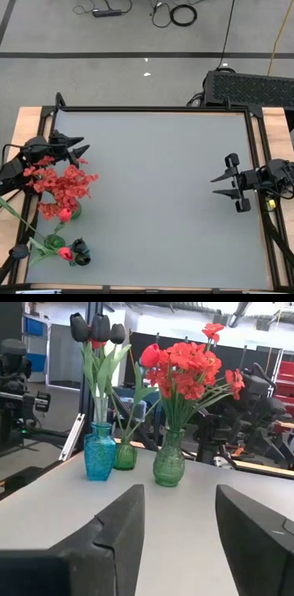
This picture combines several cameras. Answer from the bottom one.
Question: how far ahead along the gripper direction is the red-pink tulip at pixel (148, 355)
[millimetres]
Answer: roughly 440 millimetres

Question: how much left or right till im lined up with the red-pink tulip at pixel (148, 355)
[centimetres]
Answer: left by 2.6 centimetres

